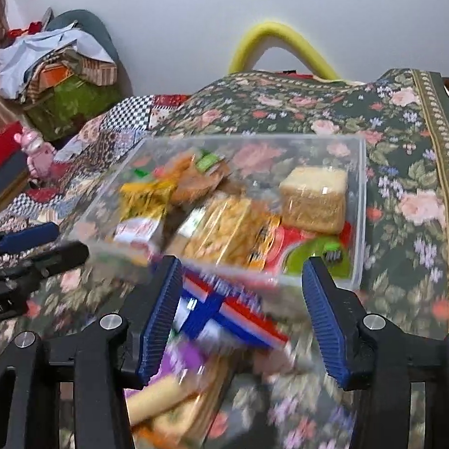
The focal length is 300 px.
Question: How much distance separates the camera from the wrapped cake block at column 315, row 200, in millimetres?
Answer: 236

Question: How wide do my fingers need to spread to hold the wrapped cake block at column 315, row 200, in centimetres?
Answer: 5.4

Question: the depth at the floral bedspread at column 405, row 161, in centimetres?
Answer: 33.3

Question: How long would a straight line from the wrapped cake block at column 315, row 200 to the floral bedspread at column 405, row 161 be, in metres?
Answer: 0.180

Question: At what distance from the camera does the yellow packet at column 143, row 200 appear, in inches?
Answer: 10.5

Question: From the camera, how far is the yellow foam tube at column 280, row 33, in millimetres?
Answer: 1249

